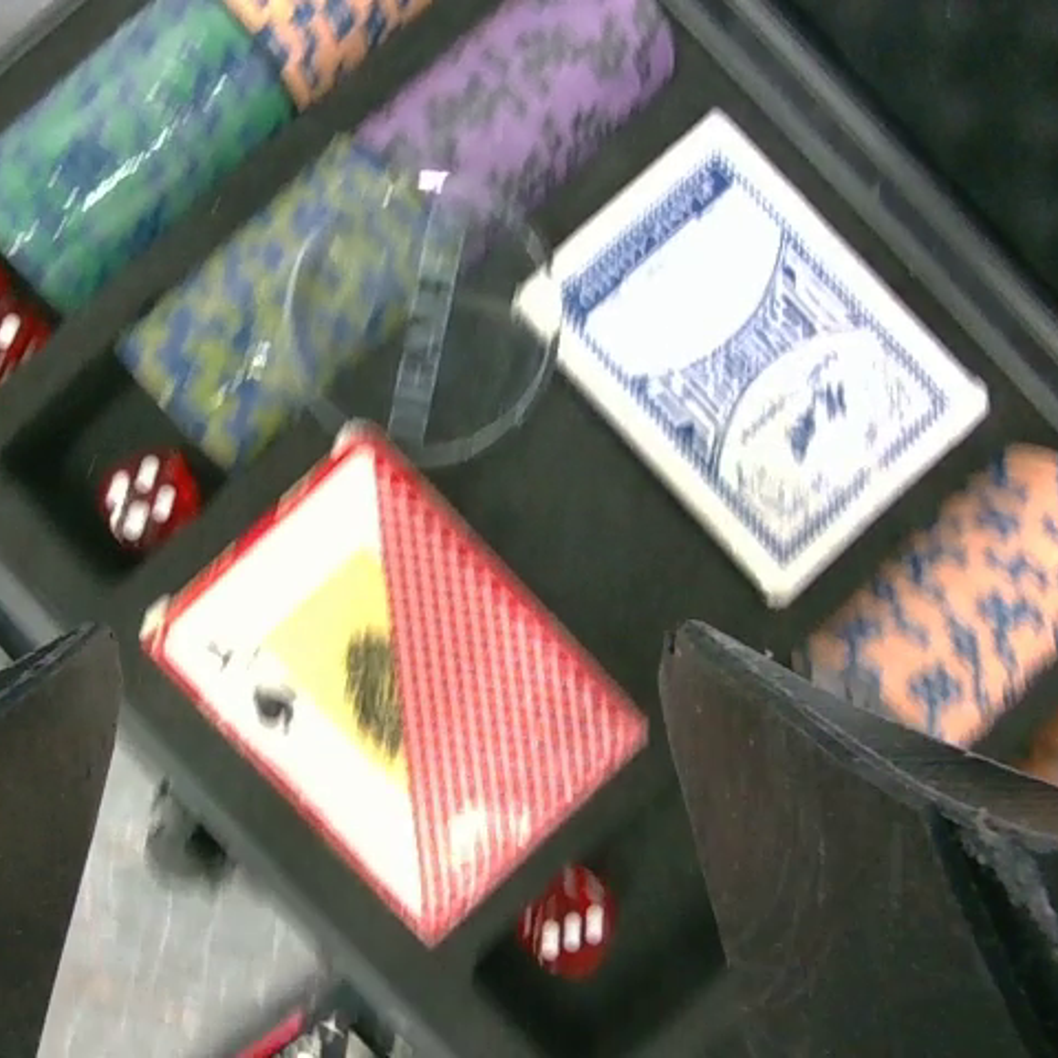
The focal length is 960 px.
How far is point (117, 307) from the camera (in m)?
0.212
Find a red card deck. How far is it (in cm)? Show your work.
Pixel: (380, 666)
Edges: (252, 531), (542, 839)
Apparent span = √((542 - 252)² + (839 - 531)²) = 423 px
True span ≈ 9.0 cm
Distance from the camera = focal length × true span / apparent span = 960 × 9.0 / 423 = 20.4 cm
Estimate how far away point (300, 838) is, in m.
0.208
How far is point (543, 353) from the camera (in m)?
0.214
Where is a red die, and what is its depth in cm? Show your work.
Pixel: (146, 490)
Edges: (105, 521), (192, 477)
Apparent span = √((192 - 105)² + (521 - 477)²) = 97 px
True span ≈ 2.2 cm
Distance from the camera = focal length × true span / apparent span = 960 × 2.2 / 97 = 21.8 cm
